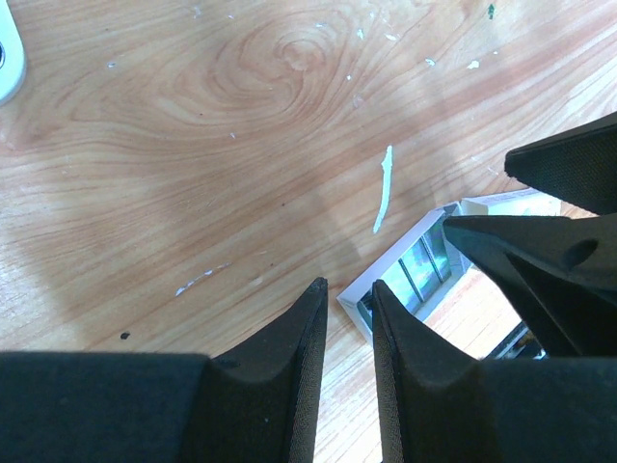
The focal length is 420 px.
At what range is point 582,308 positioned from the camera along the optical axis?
10.5cm

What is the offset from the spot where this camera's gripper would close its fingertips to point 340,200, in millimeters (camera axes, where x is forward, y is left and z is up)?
(4, 2, 31)

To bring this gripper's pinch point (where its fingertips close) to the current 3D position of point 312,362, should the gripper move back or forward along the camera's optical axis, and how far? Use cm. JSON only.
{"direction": "back", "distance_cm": 5.6}

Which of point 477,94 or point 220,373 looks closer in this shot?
point 220,373

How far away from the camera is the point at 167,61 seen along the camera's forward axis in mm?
120

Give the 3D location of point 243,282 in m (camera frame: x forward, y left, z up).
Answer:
(0.139, 0.021, -0.017)

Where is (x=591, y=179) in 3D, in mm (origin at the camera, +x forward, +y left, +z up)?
(131, -95, 17)

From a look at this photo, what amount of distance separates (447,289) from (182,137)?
11.9cm

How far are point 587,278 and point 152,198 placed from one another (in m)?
0.111

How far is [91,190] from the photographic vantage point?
0.379 feet

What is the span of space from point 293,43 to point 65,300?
0.331 ft

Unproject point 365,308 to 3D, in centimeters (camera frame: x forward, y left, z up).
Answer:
(15.6, -2.2, -2.9)

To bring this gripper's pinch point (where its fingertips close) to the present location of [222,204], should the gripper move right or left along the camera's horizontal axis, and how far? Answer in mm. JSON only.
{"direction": "left", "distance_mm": 41}

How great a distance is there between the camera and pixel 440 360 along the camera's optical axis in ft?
0.251

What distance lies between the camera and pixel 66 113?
11.1cm

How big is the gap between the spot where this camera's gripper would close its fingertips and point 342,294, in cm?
1.0

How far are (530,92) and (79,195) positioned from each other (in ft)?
0.647

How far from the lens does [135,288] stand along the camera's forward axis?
0.406ft

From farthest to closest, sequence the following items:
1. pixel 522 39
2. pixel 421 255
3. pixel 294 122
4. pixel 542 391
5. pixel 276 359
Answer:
pixel 522 39
pixel 421 255
pixel 294 122
pixel 276 359
pixel 542 391

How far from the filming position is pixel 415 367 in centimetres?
7.1

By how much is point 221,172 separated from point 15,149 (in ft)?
0.164

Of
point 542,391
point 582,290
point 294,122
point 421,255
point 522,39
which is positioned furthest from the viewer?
point 522,39

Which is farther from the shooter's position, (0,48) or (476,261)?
(476,261)

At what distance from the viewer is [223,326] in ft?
0.452

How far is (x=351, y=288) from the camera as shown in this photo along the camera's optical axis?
15.8 centimetres

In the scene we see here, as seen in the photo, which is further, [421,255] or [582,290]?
[421,255]

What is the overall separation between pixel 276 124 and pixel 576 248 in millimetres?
94
